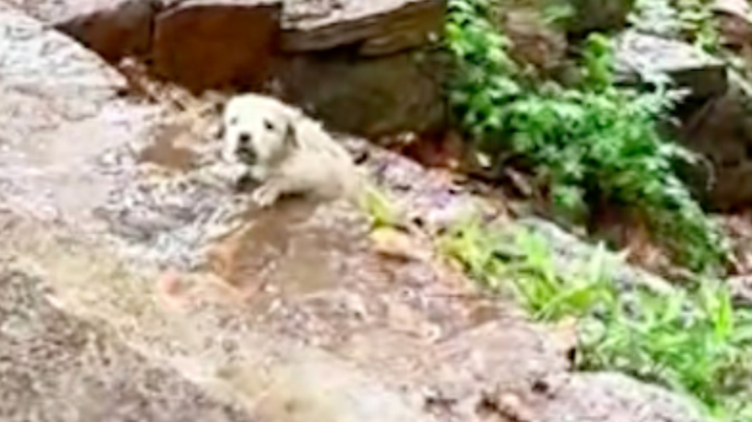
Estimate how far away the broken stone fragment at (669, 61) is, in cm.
643.8
